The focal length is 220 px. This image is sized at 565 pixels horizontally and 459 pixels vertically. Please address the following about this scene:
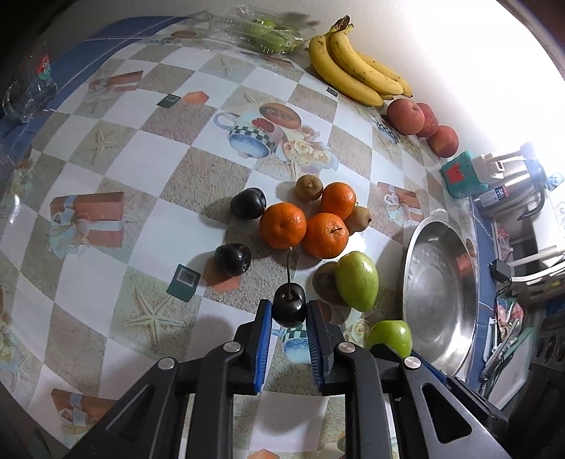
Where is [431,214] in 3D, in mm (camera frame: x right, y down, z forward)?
(233, -55, 290)

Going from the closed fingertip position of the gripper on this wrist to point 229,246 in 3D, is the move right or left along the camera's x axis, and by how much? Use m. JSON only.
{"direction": "left", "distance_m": 0.040}

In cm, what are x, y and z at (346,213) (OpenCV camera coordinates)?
(5.5, -3.2, 19.1)

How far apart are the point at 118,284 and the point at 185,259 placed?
0.198ft

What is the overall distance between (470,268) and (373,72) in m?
0.367

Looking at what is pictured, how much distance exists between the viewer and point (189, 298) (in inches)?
5.82

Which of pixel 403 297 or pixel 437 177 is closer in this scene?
pixel 403 297

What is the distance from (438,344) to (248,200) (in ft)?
1.051

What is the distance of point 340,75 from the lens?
10.31 inches

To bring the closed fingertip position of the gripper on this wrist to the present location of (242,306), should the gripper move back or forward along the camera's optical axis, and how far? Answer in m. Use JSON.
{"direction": "forward", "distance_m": 0.031}

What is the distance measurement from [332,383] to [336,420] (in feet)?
0.513

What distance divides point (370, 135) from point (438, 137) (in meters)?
0.232

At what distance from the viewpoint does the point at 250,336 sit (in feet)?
0.293

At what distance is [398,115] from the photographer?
29.3cm

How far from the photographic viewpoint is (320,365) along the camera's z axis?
0.074 m

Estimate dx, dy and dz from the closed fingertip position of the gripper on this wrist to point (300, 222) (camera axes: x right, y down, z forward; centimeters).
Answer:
(1.1, -5.4, 3.3)

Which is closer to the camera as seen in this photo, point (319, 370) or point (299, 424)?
point (319, 370)

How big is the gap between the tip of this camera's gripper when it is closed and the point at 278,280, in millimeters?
49

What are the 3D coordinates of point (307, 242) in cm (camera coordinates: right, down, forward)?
(1.7, -0.6, 17.6)

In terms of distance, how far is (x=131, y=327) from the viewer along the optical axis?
0.126 m

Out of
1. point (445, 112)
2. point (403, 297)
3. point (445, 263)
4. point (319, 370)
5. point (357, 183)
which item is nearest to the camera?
point (319, 370)

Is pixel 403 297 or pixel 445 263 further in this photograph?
pixel 445 263

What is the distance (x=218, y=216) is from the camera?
0.565 feet

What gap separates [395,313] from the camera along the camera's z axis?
21.9 cm

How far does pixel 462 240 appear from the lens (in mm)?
266

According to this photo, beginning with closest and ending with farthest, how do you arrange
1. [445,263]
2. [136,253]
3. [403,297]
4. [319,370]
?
1. [319,370]
2. [136,253]
3. [403,297]
4. [445,263]

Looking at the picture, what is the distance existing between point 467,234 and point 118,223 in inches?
22.42
